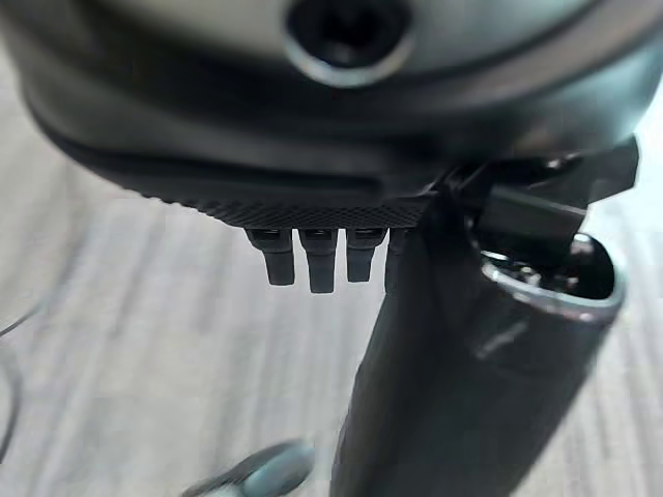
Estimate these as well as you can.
What's the z-distance of point 381,426 from the camera?
3.4 inches

distance camera point 241,47
1.8 inches

How much more distant from the viewpoint is point 509,466 than point 628,44?
1.3 inches

